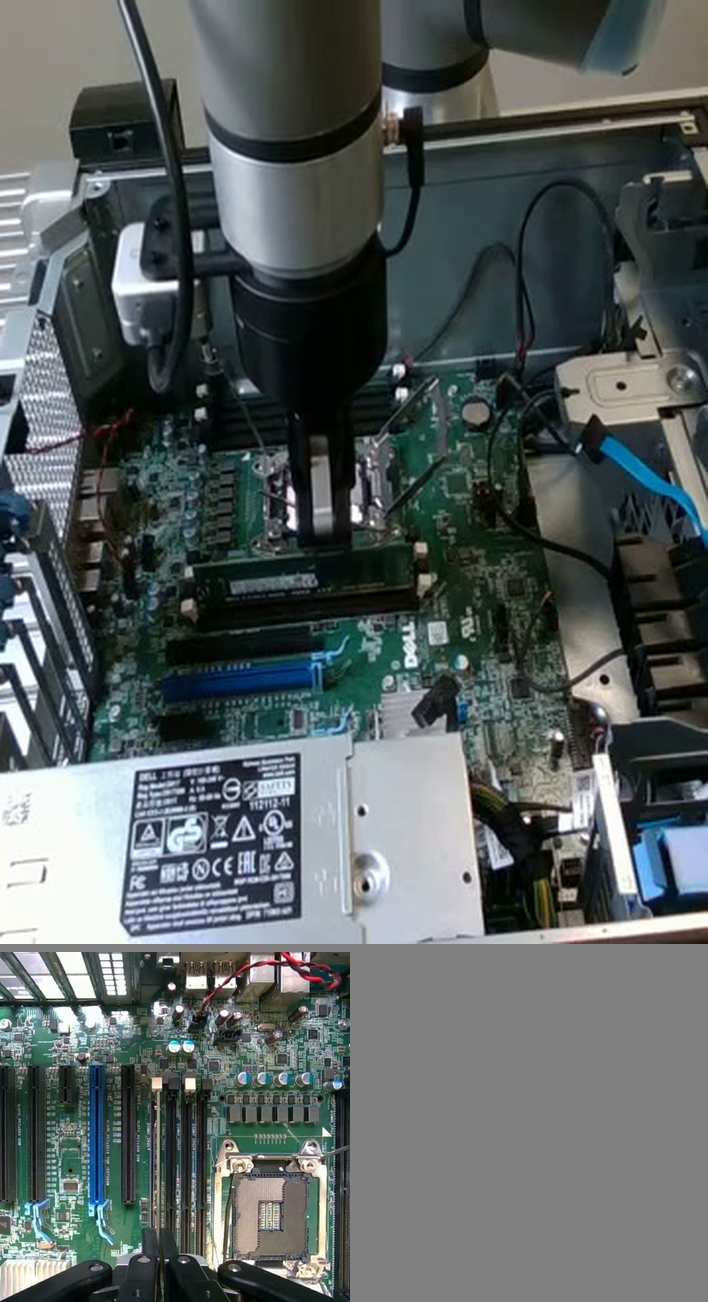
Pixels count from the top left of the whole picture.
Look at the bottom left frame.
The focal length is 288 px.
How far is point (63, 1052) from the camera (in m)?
0.195
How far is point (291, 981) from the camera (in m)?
0.163
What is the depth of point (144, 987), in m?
0.193
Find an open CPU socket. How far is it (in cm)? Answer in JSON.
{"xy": [267, 1218], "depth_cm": 19.2}
